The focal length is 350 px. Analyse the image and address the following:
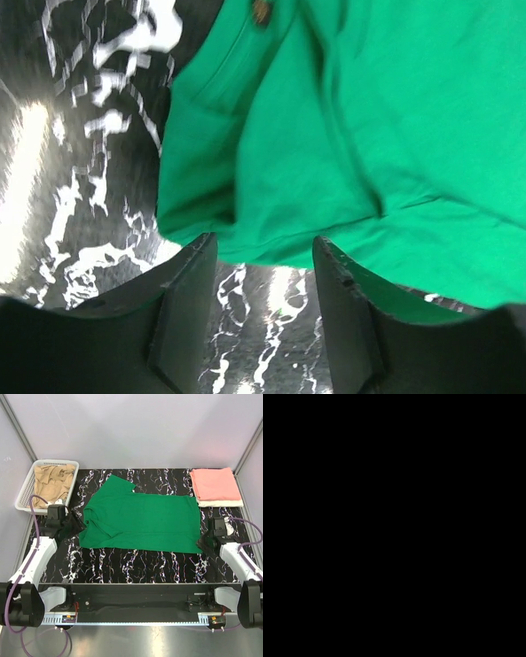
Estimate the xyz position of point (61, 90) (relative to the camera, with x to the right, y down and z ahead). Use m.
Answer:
(-0.103, -0.055, 0.178)

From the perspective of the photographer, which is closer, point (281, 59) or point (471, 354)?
point (471, 354)

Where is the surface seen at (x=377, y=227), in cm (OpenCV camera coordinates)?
(9.0, 2.4, 26.9)

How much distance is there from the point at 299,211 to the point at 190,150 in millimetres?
85

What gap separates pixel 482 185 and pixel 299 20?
23.2 cm

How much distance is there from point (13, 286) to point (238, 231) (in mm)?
127

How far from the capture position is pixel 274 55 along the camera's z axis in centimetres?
20.8

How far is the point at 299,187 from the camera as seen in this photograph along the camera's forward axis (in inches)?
9.22

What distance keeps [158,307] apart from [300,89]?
0.17m

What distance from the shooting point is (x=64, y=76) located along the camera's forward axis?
0.18 meters

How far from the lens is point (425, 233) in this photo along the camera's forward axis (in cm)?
29.5

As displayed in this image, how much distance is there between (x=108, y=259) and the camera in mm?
206

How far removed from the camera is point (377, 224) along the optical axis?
269mm

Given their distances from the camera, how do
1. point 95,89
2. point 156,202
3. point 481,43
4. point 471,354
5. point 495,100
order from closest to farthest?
point 471,354, point 95,89, point 156,202, point 481,43, point 495,100

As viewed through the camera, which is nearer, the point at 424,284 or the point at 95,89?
the point at 95,89

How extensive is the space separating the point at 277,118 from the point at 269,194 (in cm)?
4.8

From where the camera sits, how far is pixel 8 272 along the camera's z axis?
0.19 meters

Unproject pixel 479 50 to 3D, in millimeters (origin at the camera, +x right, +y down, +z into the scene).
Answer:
(176, -119, 276)

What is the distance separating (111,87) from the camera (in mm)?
186

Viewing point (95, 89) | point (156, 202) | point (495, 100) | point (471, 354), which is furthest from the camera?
point (495, 100)

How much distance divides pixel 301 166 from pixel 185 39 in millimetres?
103

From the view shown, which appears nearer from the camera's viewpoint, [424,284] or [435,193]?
[435,193]

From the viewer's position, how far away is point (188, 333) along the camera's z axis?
0.10 meters
